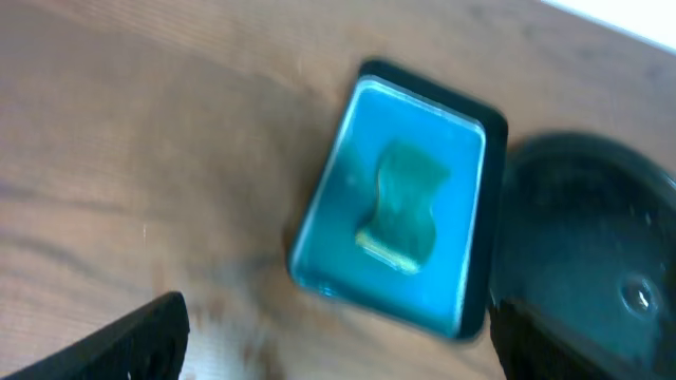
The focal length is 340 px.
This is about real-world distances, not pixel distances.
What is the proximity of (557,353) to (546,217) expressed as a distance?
0.39 m

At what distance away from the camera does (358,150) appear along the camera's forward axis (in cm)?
37.3

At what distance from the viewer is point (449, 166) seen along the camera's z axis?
0.39m

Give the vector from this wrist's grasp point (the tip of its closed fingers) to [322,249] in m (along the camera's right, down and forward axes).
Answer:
(-0.016, 0.022, 0.230)

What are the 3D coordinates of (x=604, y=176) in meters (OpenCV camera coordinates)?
(0.348, -0.018, 0.446)

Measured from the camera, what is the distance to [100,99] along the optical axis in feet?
1.10

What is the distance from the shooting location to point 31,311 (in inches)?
10.38

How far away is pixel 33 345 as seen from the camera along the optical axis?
0.843 ft

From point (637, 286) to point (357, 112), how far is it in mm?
387

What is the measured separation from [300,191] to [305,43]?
0.637 ft

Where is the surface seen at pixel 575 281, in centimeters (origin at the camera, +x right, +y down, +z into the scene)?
(26.4, 10.2, 38.3)

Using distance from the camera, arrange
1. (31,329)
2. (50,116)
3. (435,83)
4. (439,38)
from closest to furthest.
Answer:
(31,329), (50,116), (435,83), (439,38)

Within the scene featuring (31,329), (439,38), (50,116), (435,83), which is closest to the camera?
(31,329)

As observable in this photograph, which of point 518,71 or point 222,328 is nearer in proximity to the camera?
point 222,328

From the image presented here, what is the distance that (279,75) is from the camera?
394mm

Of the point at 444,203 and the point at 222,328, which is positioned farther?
the point at 444,203

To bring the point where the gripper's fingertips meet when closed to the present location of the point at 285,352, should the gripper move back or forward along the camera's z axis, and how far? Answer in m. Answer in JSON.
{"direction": "forward", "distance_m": 0.200}

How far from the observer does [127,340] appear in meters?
0.07

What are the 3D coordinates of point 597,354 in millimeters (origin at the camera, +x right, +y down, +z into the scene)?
(47, 30, 62)

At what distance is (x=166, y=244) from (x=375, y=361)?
215 millimetres

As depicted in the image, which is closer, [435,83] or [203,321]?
[203,321]

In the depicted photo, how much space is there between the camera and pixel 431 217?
343 millimetres

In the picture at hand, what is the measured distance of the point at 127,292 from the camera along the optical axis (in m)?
0.28

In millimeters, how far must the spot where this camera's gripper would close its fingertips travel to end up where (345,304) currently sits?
237

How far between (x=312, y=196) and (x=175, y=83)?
0.621 feet

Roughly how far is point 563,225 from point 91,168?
507mm

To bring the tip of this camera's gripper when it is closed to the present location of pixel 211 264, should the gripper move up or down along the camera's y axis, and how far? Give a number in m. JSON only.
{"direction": "down", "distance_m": 0.032}
